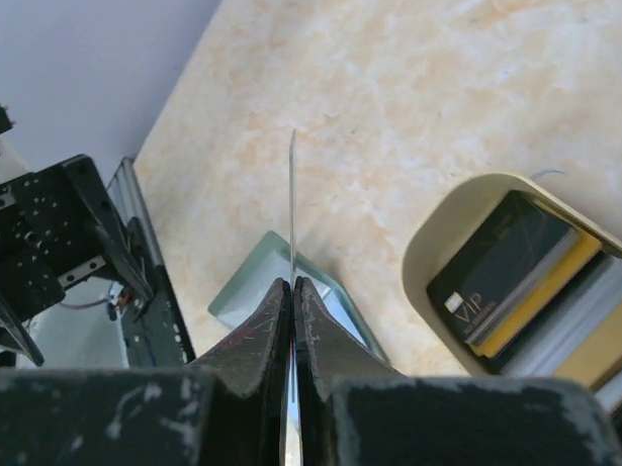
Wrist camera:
Tell me how long the black card at (521, 230) is, end to end.
Options: 15.3 cm | 8.5 cm | 27.8 cm | 4.7 cm
8.5 cm
